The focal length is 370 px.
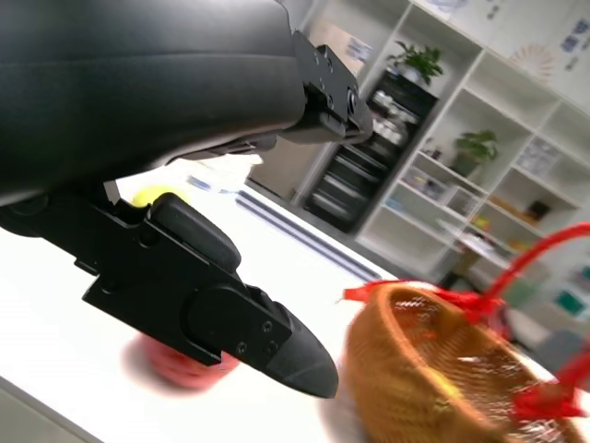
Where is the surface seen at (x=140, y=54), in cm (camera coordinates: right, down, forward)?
(-2.7, -2.8, 6.0)

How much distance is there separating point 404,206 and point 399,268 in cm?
65.9

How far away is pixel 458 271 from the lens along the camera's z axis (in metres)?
2.826

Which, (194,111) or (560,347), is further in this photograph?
(560,347)

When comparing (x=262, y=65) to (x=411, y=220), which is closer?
(x=262, y=65)

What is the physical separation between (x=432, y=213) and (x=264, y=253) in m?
3.619

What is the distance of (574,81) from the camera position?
3.109 meters

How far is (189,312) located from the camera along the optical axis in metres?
0.093

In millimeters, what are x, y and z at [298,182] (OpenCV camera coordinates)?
(-19, -410, 3827)

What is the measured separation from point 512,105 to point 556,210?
1117mm

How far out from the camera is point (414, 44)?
3.527 meters

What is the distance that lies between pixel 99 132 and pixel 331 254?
552mm

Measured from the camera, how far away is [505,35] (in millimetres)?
3095

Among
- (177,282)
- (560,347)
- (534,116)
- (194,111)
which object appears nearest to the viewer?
(194,111)

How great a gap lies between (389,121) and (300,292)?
11.814 feet

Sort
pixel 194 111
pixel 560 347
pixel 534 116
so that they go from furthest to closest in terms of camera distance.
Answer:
1. pixel 534 116
2. pixel 560 347
3. pixel 194 111

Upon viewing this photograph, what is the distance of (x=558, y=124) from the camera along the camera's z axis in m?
3.372

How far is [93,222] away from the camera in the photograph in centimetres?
7.9

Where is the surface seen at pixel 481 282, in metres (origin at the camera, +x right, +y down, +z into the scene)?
(1.457, 0.492, 2.916)

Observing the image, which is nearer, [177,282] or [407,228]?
[177,282]

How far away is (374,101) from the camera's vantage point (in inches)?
146.08

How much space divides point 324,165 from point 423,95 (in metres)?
1.208

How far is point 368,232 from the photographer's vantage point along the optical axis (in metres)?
3.943
